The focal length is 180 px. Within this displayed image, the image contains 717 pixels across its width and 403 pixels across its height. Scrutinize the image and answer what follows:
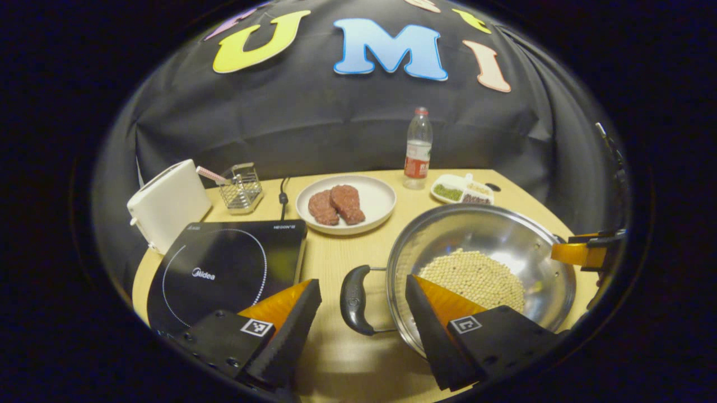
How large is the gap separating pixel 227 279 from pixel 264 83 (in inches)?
21.80

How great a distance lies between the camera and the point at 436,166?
1.805 ft

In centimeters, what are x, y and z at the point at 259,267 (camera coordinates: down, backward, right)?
(9.1, -19.0, -12.6)

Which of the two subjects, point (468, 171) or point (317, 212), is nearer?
point (317, 212)

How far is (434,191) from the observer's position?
40.8cm

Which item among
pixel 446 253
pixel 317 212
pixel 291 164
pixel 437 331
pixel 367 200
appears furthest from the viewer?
pixel 291 164

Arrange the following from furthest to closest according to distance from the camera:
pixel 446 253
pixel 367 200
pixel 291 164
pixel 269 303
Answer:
pixel 291 164 > pixel 367 200 > pixel 446 253 > pixel 269 303

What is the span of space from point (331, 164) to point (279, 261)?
0.404 m

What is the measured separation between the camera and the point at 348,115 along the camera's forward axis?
46.4cm

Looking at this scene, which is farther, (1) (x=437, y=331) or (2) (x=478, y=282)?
(2) (x=478, y=282)

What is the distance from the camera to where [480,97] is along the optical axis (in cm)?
41.3

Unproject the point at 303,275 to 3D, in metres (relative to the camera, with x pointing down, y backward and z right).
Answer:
(0.122, -0.241, -0.083)

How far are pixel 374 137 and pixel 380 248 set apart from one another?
1.243 ft

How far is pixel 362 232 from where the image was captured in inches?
12.28

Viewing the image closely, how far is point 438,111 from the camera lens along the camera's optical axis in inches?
18.00

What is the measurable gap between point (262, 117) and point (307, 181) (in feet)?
0.890

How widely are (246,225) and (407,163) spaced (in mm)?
390

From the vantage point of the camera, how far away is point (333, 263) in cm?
26.4

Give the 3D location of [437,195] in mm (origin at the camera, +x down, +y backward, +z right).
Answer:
(-25, -396, 188)

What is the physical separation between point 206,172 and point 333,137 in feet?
1.197

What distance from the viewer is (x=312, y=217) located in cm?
36.4

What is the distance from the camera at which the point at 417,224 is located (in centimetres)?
21.1

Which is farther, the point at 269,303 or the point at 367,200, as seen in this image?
the point at 367,200
